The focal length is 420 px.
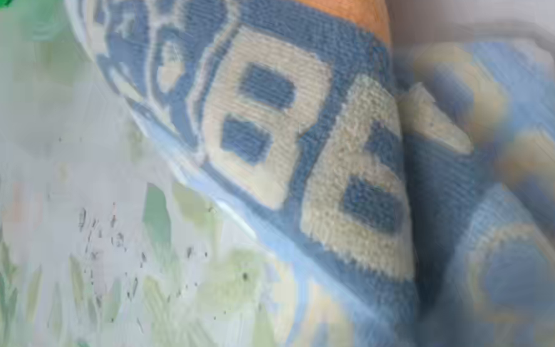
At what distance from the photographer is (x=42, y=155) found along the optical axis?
46.8 centimetres

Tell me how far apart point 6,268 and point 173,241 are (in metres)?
0.368

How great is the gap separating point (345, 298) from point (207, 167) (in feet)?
0.179

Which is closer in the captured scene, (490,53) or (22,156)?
(490,53)

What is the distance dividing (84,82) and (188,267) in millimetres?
206

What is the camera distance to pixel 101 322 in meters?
0.352

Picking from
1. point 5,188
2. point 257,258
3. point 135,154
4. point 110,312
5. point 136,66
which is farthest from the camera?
point 5,188

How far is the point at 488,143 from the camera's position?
0.108 meters

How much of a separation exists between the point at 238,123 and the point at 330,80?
28mm

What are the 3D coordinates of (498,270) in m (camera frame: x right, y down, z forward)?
(0.053, 0.022, 0.093)

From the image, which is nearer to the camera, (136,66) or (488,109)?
(488,109)

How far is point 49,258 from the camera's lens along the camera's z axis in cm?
44.7

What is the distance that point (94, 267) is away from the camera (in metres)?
0.364

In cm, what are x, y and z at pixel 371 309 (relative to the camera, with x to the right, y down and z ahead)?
(2.2, 2.9, 9.7)

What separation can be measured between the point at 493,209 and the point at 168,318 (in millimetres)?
225

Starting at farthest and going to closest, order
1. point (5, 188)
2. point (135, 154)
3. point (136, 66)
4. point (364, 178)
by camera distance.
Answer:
point (5, 188)
point (135, 154)
point (136, 66)
point (364, 178)

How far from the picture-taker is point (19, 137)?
20.92 inches

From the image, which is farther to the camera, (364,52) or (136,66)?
(136,66)

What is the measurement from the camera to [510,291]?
9.3 centimetres

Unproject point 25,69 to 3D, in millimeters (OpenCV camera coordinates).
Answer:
(-257, -107, 524)

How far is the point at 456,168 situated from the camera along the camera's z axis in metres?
0.101

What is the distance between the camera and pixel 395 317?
0.094 meters

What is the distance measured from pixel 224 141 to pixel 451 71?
0.068 metres
